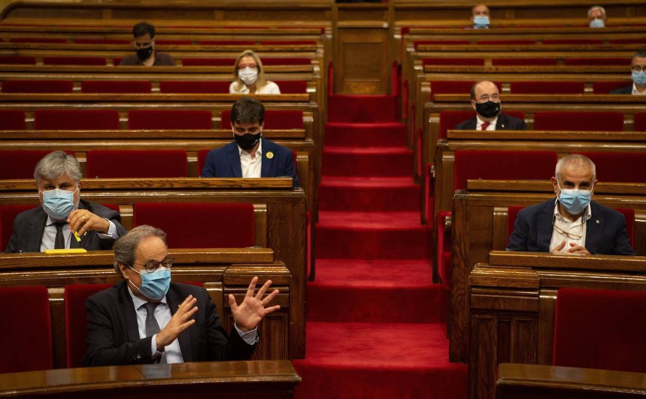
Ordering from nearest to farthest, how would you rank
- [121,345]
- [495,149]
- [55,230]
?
1. [121,345]
2. [55,230]
3. [495,149]

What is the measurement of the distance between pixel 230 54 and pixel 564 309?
4.37m

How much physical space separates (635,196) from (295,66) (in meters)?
2.72

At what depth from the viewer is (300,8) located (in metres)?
8.59

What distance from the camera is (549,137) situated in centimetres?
418

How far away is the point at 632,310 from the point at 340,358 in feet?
3.79

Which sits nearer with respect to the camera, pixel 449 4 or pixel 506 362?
pixel 506 362

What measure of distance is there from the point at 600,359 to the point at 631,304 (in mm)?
94

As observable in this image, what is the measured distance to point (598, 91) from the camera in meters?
5.66

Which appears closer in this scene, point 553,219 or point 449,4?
point 553,219

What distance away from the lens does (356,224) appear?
484 centimetres

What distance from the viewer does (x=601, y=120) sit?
15.8 ft

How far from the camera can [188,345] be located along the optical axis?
2424mm

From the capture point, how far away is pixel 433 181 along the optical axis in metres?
4.42

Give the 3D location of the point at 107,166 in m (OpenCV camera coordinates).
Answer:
(-0.54, -0.08, 4.07)

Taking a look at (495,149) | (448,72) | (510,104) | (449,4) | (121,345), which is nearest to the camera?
(121,345)

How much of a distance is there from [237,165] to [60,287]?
1.54m

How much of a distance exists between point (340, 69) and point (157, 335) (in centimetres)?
594

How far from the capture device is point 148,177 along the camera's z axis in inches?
159

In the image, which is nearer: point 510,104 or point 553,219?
point 553,219

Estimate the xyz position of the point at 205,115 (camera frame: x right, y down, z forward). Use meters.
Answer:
(-0.35, -0.25, 4.86)

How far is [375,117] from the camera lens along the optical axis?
7000 mm

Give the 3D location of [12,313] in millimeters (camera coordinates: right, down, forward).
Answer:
(-460, 169, 2408)
